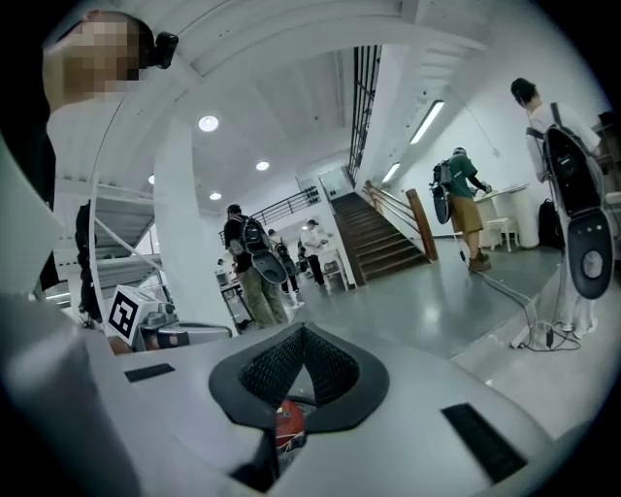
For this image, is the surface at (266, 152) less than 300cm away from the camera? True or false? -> false
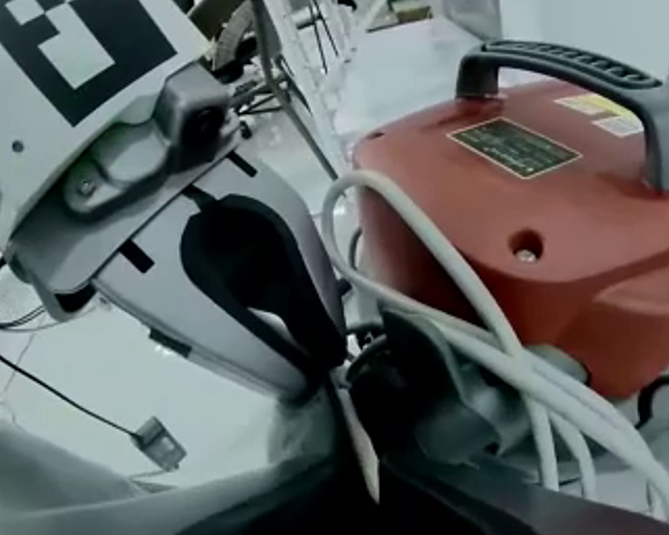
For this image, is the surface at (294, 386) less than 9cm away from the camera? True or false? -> false
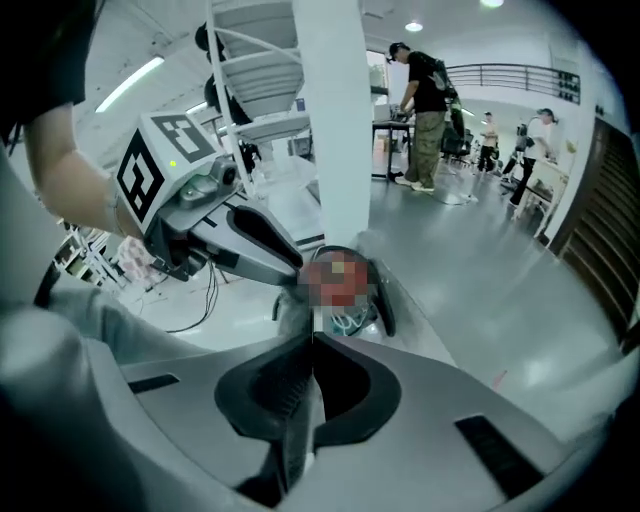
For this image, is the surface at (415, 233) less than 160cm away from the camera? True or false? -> true
